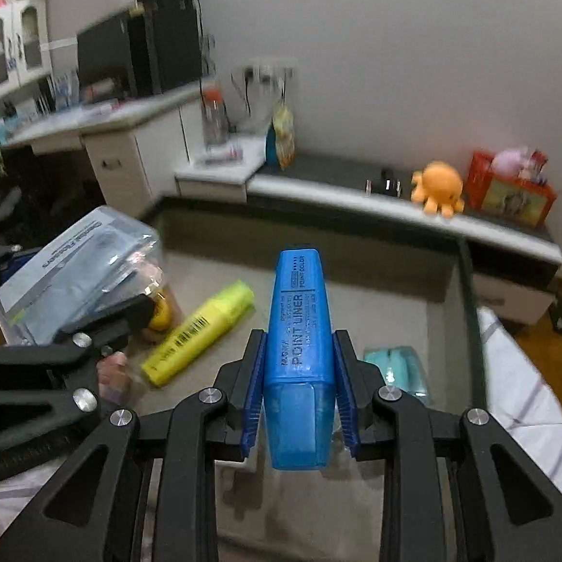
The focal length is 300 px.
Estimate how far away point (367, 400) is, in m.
0.072
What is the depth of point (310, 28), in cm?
84.6
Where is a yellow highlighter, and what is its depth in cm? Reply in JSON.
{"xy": [199, 333], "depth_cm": 19.7}
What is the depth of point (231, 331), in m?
0.215
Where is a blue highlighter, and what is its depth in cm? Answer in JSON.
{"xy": [299, 359], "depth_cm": 9.8}
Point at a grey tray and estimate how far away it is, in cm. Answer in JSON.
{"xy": [448, 316], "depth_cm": 20.9}
